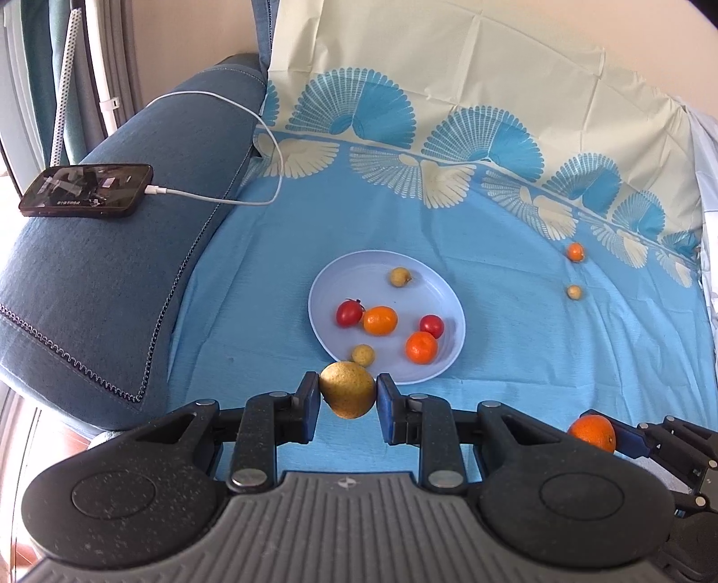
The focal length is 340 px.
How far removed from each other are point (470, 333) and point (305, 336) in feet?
0.69

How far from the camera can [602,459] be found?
55 mm

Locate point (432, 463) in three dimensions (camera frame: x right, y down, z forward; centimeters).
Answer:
(1.8, 3.6, 6.7)

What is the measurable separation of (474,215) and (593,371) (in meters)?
0.34

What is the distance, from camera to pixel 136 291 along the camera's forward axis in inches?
10.55

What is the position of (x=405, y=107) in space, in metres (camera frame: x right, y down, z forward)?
(0.108, -0.382, 0.577)

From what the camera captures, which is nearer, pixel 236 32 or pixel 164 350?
pixel 164 350

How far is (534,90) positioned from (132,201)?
73.3 cm

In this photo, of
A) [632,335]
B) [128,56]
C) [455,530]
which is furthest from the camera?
[128,56]

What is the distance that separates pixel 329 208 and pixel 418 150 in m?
0.26

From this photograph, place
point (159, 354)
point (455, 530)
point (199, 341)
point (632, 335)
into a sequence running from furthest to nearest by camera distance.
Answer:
point (632, 335) > point (199, 341) > point (159, 354) > point (455, 530)

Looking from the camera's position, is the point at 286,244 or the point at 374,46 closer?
the point at 286,244

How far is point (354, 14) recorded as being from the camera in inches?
17.83

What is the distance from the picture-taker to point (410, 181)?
0.58 meters

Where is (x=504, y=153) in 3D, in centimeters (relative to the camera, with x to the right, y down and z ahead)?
(32.2, -31.0, 60.1)

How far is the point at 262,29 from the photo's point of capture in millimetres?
498

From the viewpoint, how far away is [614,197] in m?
0.62

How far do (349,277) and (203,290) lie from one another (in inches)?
7.35

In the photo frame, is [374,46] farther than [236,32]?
No

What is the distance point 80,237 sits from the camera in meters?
0.22

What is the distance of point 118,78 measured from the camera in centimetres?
57.5

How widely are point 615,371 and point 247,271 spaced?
584mm

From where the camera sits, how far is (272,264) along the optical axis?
0.43m
